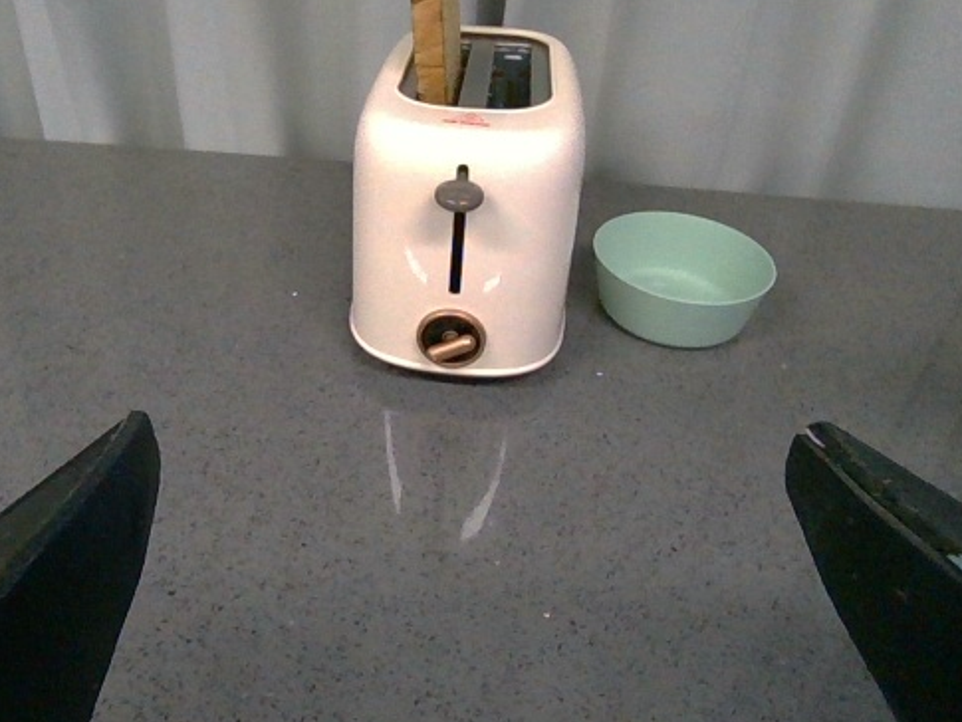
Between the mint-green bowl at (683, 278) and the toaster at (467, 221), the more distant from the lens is the mint-green bowl.
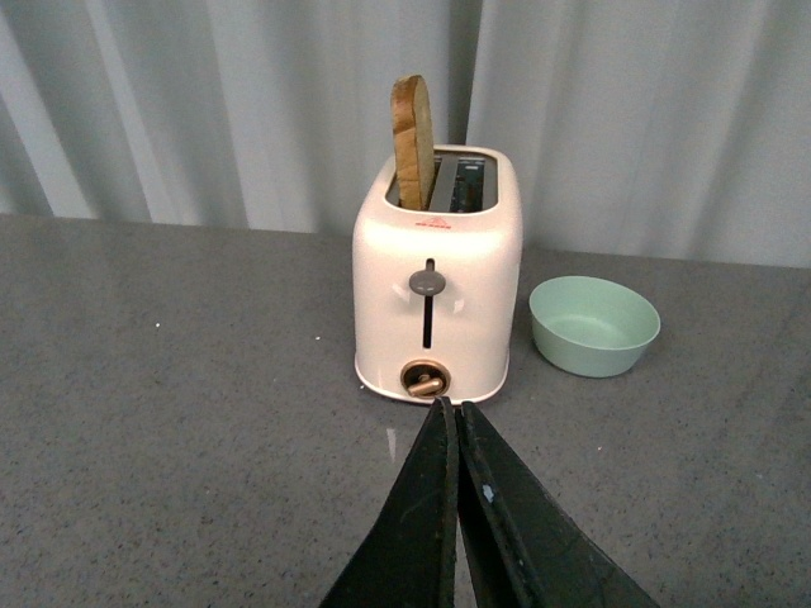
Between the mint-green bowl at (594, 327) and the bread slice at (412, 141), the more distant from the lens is the mint-green bowl.
